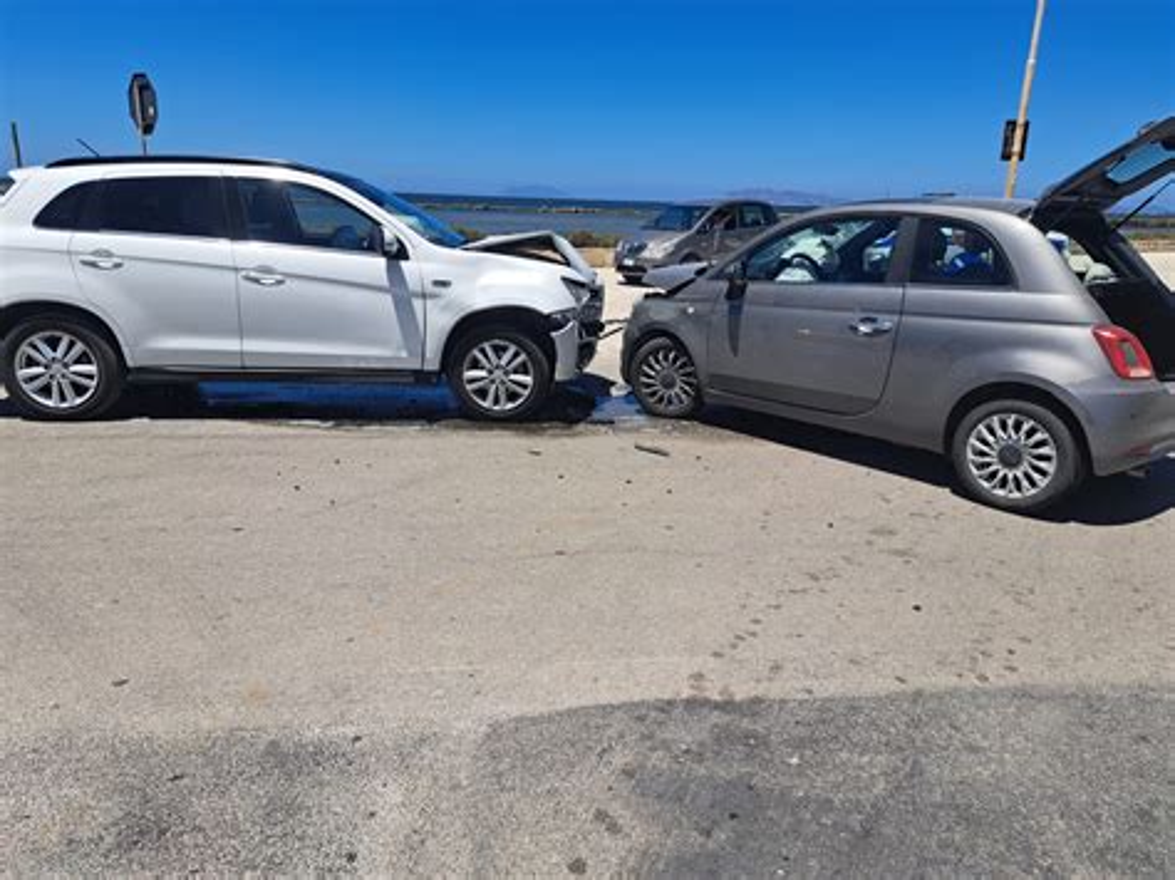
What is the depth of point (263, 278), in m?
6.586
